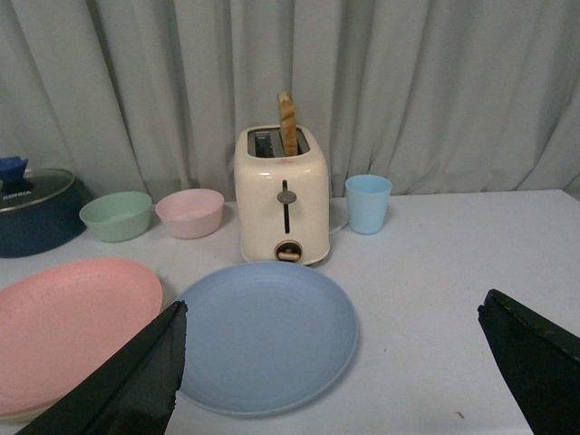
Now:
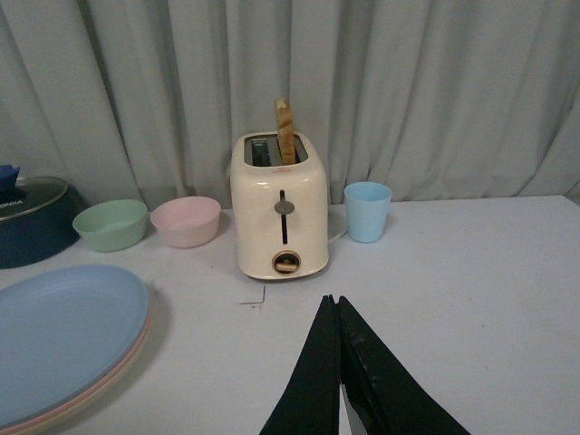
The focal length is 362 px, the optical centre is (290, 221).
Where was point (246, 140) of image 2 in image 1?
[249, 132]
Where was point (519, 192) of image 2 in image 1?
[518, 186]
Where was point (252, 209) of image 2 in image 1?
[255, 199]
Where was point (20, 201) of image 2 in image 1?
[28, 192]
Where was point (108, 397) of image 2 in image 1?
hidden
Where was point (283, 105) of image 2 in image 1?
[285, 98]
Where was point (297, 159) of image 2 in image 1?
[299, 151]
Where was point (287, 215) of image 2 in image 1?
[289, 204]
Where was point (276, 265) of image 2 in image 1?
[279, 254]
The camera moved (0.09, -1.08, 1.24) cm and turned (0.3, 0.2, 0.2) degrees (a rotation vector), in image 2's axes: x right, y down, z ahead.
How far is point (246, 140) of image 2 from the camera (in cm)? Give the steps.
Match in image 1: (249, 132)
Lens distortion: small
With the camera's turn undone = (249, 132) rotated by (-0.3, -0.2, -0.2) degrees = (247, 134)
Shift in y = 134 − 140 = -6 px, too small to triangulate
Estimated depth ≈ 58.6 cm
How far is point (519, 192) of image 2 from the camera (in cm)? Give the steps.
Match in image 1: (518, 186)
Lens distortion: small
With the camera's turn undone = (518, 186) rotated by (-0.3, -0.2, -0.2) degrees = (516, 187)
Shift in y = 187 − 192 = -5 px, too small to triangulate
Estimated depth ≈ 72.4 cm
